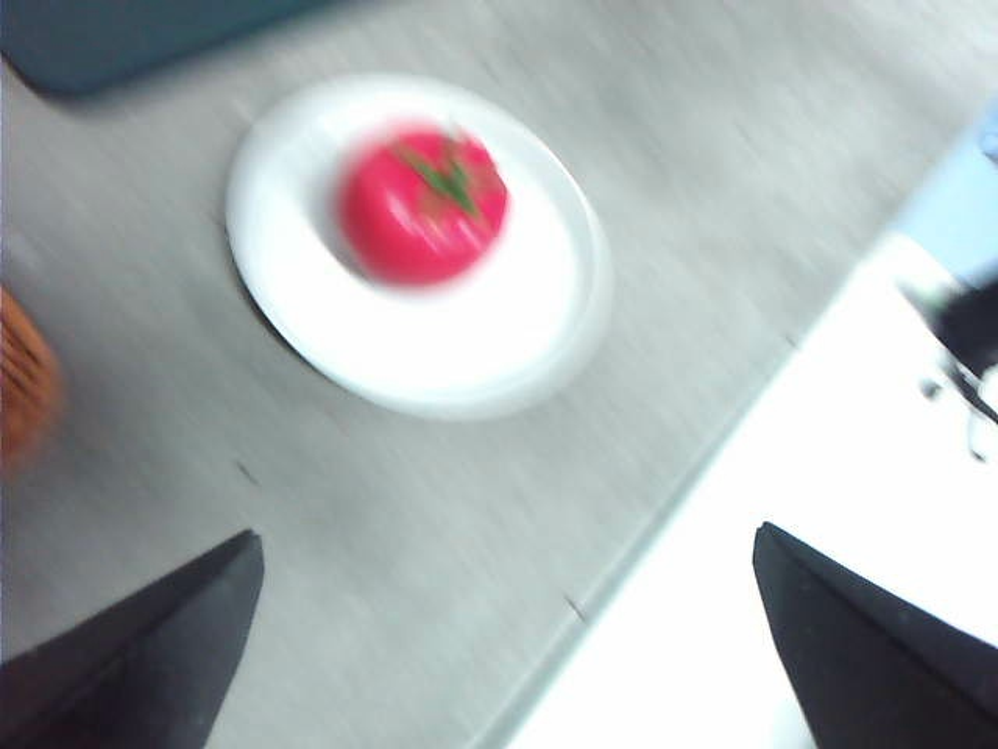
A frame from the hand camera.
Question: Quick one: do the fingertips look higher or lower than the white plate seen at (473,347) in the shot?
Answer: Lower

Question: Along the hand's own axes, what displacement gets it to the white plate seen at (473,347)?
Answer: Left: 20 mm; down: 40 mm; forward: 231 mm

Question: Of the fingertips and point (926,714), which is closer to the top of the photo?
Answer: The fingertips

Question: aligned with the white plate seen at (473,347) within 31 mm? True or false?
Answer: False

